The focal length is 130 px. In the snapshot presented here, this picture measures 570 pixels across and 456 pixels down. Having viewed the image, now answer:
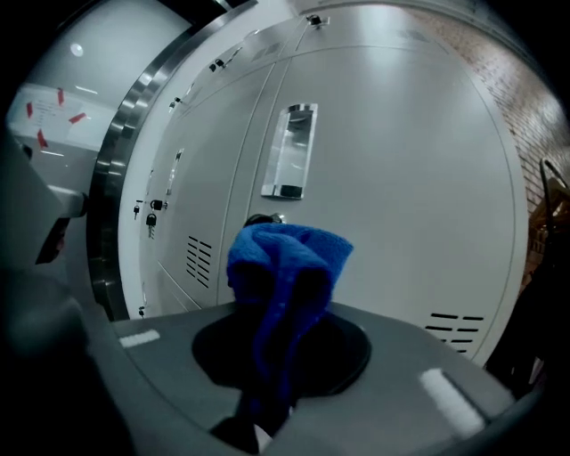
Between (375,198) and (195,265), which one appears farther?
(195,265)

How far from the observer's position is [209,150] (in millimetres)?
178

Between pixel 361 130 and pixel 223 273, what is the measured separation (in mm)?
199

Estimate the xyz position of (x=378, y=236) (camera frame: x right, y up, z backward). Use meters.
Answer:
(0.065, -0.006, -0.084)

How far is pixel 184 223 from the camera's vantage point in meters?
0.193

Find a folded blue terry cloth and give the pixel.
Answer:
(289,253)

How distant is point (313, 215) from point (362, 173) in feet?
0.164

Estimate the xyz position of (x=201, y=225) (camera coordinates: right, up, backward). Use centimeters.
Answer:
(-11.7, 0.3, -16.9)

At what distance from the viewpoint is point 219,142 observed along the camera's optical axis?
0.554 ft

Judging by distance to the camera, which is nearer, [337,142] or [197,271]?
[337,142]

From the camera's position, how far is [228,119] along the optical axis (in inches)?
6.59

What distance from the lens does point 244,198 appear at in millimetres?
137

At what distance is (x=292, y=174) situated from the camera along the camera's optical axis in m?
0.115

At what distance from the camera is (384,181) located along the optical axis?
8.3cm

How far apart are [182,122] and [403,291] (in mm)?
571

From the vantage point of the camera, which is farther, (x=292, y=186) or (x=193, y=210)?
(x=193, y=210)

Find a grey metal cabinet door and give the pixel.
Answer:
[411,177]

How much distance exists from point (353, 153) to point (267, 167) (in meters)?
0.079

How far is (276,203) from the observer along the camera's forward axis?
0.120 metres
